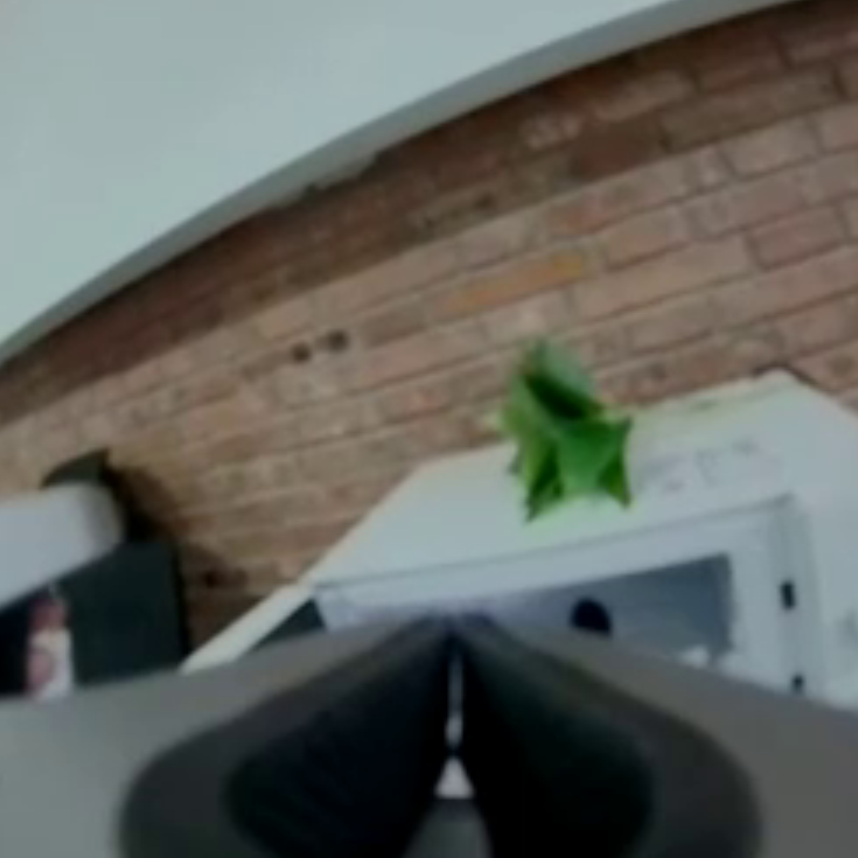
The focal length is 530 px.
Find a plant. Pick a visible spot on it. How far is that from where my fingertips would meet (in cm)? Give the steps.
Where the fingertips would meet: at (417, 610), depth ≈ 10.7 cm
Plant: at (562, 429), depth ≈ 38.1 cm
Ahead = object depth - fingertip depth = 38.1 - 10.7 = 27.4 cm
Right of the fingertips ≈ 9.0 cm
Down from the fingertips ≈ -0.4 cm
Distance = sqrt(ahead^2 + right^2 + down^2) = sqrt(27.4^2 + 9.0^2 + (-0.4)^2) = 28.8 cm
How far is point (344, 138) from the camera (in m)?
0.601
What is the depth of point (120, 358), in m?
0.928
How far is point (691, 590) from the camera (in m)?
0.507
